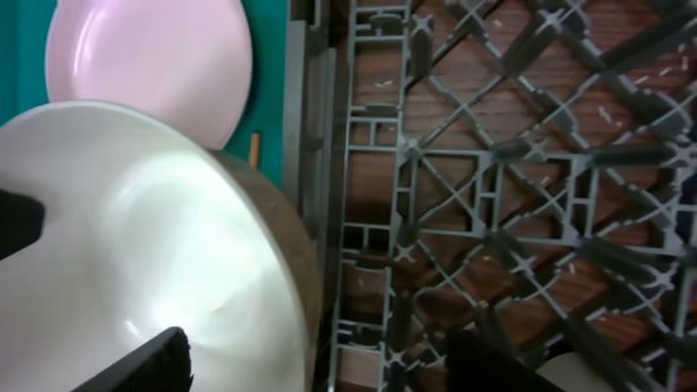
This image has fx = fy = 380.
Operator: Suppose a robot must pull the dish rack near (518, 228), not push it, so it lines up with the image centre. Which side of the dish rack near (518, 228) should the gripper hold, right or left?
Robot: left
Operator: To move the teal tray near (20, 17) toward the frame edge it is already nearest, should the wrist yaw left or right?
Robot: right
